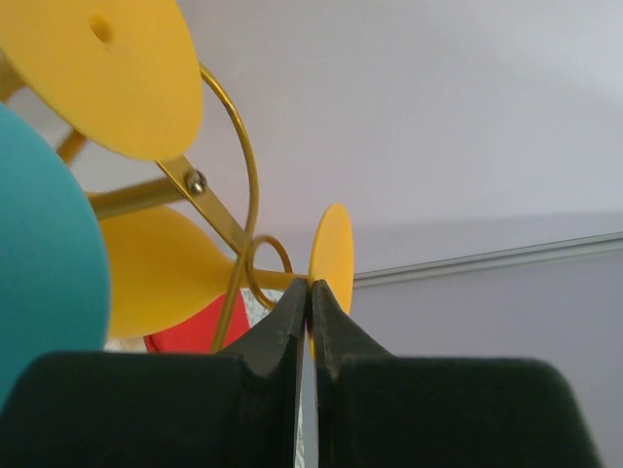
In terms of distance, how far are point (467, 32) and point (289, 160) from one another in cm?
19.7

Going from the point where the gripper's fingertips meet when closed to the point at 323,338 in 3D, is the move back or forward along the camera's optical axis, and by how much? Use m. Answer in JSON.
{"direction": "back", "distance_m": 0.062}

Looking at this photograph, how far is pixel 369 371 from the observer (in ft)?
0.108

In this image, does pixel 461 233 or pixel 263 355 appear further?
pixel 461 233

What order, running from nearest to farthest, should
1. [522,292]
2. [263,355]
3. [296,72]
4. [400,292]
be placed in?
[263,355], [296,72], [522,292], [400,292]

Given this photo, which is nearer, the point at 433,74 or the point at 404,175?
the point at 433,74

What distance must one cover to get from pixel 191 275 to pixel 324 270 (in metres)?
0.082

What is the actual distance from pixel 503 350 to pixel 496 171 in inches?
18.54

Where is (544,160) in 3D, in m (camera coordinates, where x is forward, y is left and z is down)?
(0.417, -0.257, -0.088)

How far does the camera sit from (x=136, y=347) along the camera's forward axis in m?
0.479

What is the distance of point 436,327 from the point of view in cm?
81.8

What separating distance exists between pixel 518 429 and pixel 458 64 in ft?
0.949

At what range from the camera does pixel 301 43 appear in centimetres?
24.3

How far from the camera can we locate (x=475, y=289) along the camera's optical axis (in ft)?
2.640

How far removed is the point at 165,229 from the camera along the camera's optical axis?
0.630ft

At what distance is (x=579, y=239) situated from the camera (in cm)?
72.0

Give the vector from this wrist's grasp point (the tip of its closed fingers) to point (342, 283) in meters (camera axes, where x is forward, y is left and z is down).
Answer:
(0.031, -0.017, 0.002)

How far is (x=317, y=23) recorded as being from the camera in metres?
0.229

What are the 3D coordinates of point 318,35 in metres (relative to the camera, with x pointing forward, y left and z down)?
(0.238, -0.003, -0.129)

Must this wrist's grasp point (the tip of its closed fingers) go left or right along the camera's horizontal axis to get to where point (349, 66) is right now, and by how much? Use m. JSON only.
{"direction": "right", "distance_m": 0.029}

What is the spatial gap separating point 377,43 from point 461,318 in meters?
0.687

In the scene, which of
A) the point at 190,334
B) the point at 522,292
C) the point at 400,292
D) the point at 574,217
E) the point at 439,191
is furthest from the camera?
the point at 400,292

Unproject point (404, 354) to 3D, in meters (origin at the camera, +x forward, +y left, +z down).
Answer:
(0.831, -0.200, 0.253)

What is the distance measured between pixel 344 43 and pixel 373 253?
0.536m

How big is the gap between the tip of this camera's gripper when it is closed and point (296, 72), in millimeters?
181

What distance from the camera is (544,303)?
744 mm

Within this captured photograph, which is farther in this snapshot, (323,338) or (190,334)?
(190,334)
